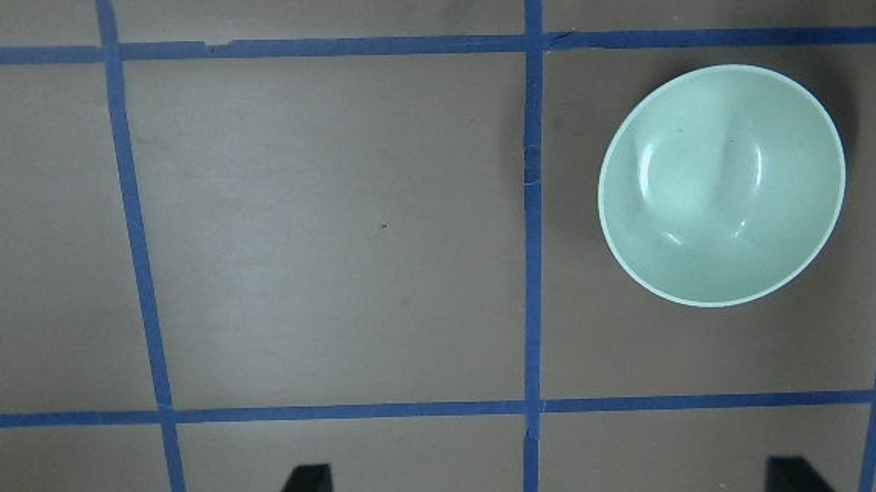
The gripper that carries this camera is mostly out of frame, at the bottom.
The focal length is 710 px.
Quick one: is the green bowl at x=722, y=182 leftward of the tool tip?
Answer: No.
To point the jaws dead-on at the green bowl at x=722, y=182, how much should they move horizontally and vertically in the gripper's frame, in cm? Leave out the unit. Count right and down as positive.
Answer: 12.9, -5.0
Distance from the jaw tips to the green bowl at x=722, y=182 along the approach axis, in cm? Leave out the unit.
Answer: 28.6
